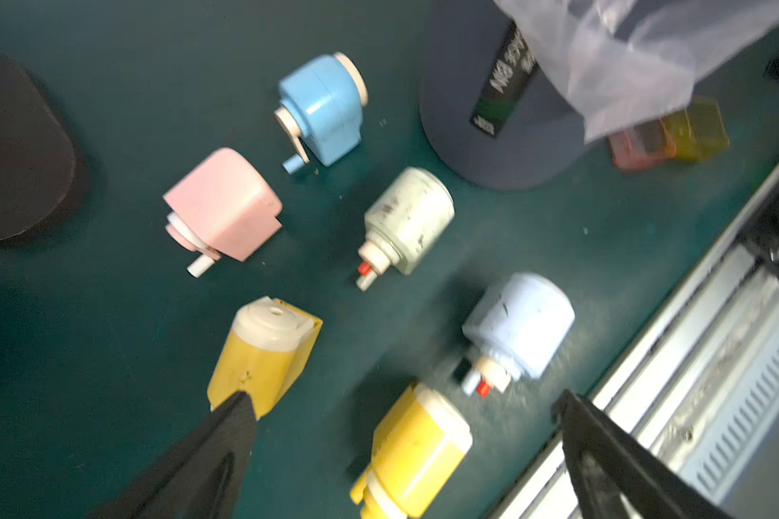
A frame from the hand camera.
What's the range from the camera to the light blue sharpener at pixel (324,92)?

27.5 centimeters

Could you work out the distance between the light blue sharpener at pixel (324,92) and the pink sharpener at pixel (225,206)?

11.9 centimeters

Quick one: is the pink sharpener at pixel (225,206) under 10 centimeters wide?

yes

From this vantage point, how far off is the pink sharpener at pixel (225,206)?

24.4 centimeters

